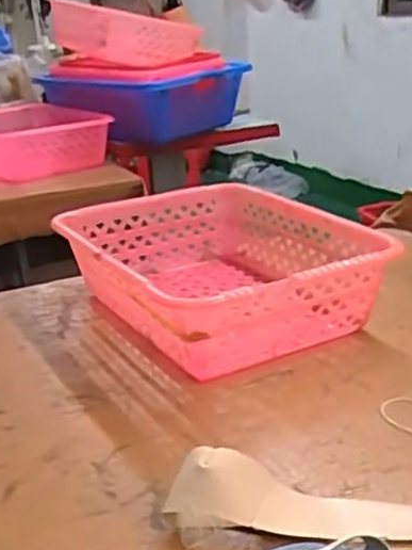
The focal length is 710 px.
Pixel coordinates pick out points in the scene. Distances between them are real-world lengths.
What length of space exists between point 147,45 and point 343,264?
116.6 cm

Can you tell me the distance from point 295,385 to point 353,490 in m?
0.201

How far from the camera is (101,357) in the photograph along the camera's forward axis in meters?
0.862

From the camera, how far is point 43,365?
2.805 feet

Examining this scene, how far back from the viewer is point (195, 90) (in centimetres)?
175.8

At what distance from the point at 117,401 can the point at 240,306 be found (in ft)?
0.566

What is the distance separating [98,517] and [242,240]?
0.622 meters

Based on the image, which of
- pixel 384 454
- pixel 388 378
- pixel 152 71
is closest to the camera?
pixel 384 454

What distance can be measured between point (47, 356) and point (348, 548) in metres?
0.477

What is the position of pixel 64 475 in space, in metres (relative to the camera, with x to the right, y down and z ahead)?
(-0.131, 0.187, 0.648)

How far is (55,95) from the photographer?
1.980m

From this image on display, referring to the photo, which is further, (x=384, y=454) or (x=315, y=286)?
(x=315, y=286)

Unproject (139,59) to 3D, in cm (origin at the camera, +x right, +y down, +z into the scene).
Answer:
(-15.9, -52.4, 181.9)

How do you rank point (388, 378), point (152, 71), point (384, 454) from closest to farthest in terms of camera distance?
1. point (384, 454)
2. point (388, 378)
3. point (152, 71)

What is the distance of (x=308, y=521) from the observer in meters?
0.557

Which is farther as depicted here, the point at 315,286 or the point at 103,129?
the point at 103,129

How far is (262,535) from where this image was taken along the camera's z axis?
1.786 feet

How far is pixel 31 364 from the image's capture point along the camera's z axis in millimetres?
859

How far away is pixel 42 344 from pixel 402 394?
0.454 meters

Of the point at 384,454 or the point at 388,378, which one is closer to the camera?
the point at 384,454

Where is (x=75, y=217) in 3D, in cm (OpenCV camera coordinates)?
(-18.4, -7.7, 102.6)

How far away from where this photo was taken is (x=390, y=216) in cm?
127.4

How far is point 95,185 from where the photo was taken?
1600 millimetres
